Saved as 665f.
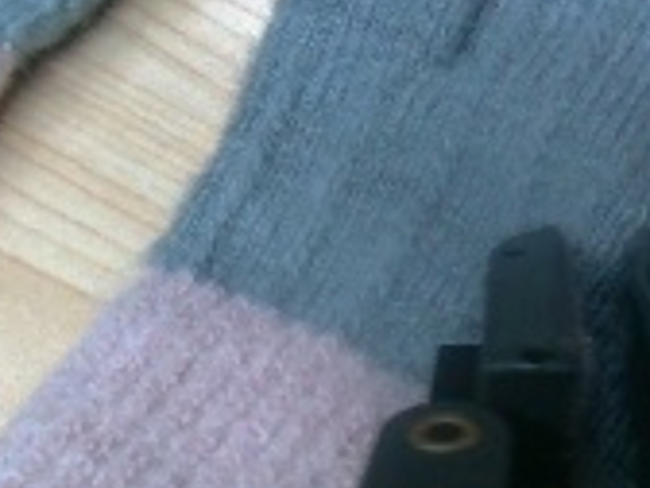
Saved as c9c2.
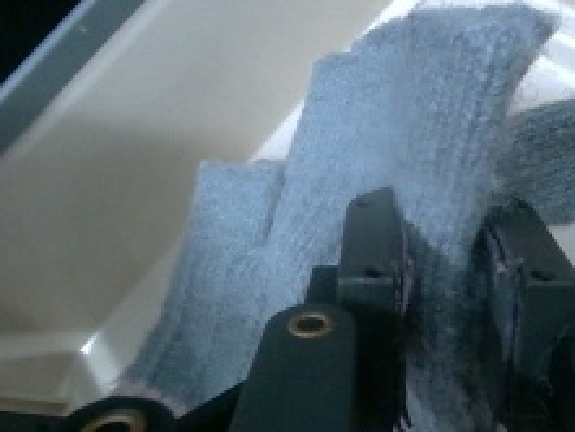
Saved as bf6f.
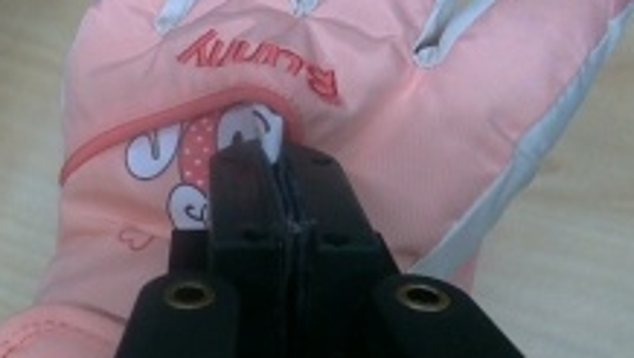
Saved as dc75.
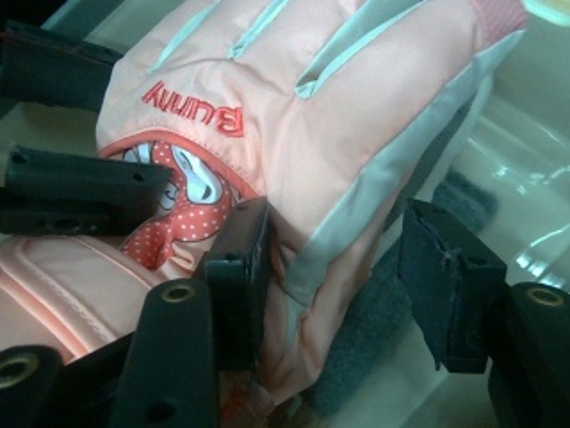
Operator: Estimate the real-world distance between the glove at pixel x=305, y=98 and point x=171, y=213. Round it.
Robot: Somewhere around 2 inches.
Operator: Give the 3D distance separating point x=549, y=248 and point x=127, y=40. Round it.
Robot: Looks like 8 inches.
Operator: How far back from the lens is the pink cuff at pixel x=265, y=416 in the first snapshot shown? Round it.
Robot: Depth: 4 inches.
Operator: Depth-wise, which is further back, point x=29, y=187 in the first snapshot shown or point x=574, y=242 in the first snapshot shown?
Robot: Point x=29, y=187 in the first snapshot shown is the farther one.
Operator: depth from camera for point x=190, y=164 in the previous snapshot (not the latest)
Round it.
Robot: 5 inches, roughly.
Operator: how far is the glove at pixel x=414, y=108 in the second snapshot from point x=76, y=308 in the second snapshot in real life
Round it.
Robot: Around 7 inches, point to point.
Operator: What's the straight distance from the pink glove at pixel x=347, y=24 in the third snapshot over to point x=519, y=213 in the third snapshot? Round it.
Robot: About 6 inches.
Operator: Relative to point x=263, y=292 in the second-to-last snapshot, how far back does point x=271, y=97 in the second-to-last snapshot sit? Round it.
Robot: It's 2 inches farther away.
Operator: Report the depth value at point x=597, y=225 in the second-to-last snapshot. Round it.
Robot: It's roughly 11 inches from the lens.
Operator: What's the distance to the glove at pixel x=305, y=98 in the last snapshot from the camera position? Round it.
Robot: It's 3 inches away.
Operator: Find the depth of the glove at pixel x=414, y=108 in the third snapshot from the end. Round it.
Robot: Looks like 4 inches.
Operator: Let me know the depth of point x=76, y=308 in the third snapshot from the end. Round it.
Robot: I'd estimate 9 inches.
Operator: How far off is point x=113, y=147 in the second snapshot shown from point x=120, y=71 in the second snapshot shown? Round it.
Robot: 1 inch or so.
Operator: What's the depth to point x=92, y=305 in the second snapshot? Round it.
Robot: Roughly 9 inches from the viewpoint.
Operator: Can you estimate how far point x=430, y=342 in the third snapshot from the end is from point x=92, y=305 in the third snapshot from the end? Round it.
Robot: ~7 inches
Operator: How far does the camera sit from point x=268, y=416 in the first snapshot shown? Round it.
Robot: Estimated at 4 inches.
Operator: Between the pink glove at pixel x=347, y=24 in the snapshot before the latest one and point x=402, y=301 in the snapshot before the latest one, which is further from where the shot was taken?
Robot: That would be the pink glove at pixel x=347, y=24 in the snapshot before the latest one.
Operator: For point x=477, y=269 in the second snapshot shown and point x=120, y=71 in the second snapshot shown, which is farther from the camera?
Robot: Farther: point x=120, y=71 in the second snapshot shown
